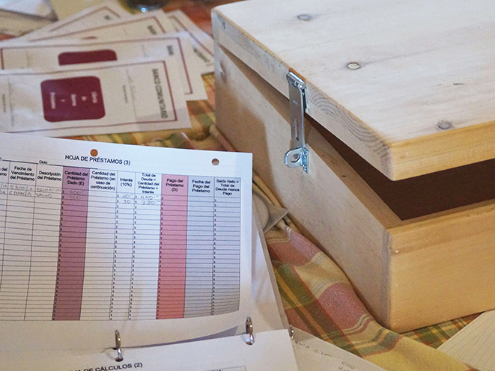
Can you tell how far the metal hasp latch @ column 297, row 124 is from the camera (centimetres)? Roughly is fine. 88
camera to the white paper sheet @ column 79, row 100 distance pls
(Unit: centimetres) Roughly is fine. 113
How long is the metal hasp latch @ column 297, row 124 physically (centimetres)? Roughly is fine. 8
